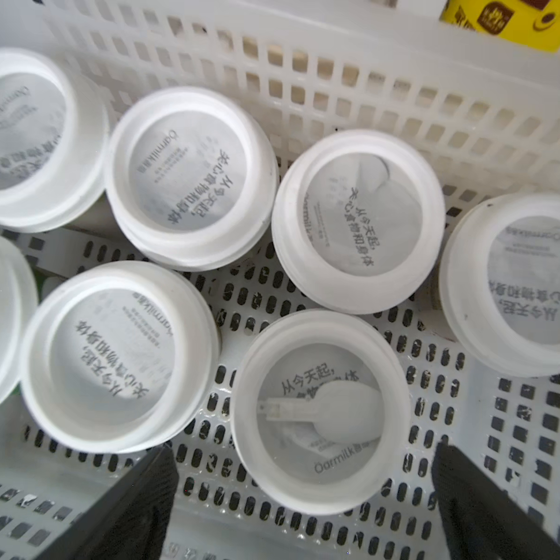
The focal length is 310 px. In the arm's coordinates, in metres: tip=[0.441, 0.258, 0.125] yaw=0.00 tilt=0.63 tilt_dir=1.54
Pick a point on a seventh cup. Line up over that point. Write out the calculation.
Seventh cup: pixel (319, 411)
Going straight down, the gripper lands at: (305, 434)
Offset right in the image ≈ 0.006 m
Offset up in the image ≈ 0.009 m
Image right, in the arm's axes = (cos(yaw), sin(yaw)) = (cos(0.00), sin(0.00)) = (1.000, 0.000)
Image up, in the arm's axes = (-sin(yaw), cos(yaw)) = (0.000, 1.000)
Move = offset right × image right + offset up × image up = 0.006 × (1.000, 0.000) + 0.009 × (0.000, 1.000) = (0.006, 0.009) m
Target = tip + move = (0.441, 0.258) + (0.006, 0.009) = (0.447, 0.267) m
Distance to move = √(0.006² + 0.009²) = 0.011 m
Lined up before moving (within 0.02 m)? 0.011 < 0.02, so yes
